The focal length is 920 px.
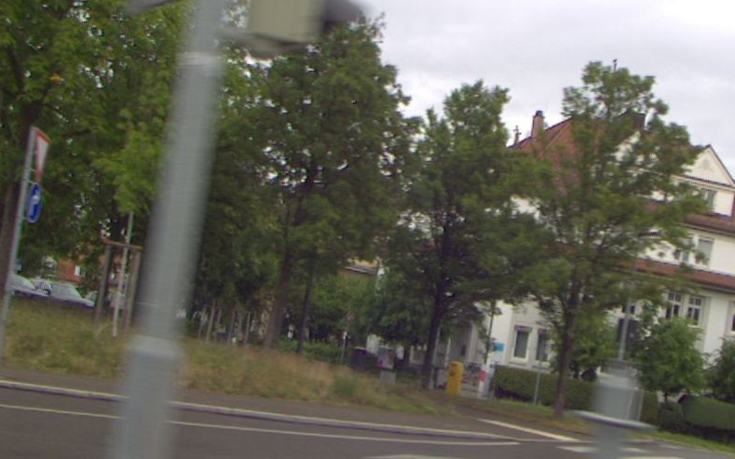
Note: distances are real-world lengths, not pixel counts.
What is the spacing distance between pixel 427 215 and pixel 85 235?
15151mm

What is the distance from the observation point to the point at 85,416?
11589mm

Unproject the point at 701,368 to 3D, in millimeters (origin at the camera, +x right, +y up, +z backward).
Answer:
(16061, -6362, -42919)

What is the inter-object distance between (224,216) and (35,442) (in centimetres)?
2657

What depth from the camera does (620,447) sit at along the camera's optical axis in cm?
397

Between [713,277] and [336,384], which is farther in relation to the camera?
[713,277]

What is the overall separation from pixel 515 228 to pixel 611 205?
2.97 metres

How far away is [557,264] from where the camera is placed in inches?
829

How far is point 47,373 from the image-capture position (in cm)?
1552

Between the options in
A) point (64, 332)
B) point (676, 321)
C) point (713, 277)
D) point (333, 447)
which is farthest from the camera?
point (713, 277)

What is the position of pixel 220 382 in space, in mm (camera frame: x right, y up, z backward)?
(-2741, -2767, -17219)

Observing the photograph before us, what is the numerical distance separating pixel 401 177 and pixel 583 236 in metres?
4.72

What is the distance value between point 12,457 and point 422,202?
19789 mm

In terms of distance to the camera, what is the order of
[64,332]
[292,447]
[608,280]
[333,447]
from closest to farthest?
[292,447]
[333,447]
[64,332]
[608,280]

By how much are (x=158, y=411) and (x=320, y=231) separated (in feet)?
55.3

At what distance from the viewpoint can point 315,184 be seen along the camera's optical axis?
21.6 metres

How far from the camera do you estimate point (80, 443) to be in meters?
9.51

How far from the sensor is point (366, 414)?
16.7 m

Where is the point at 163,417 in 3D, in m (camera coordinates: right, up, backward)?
(-0.61, -0.55, -2.77)

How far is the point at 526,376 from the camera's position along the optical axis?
43.9m

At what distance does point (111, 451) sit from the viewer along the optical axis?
9220 mm

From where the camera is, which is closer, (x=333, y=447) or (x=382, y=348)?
(x=333, y=447)

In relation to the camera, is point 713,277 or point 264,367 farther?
point 713,277
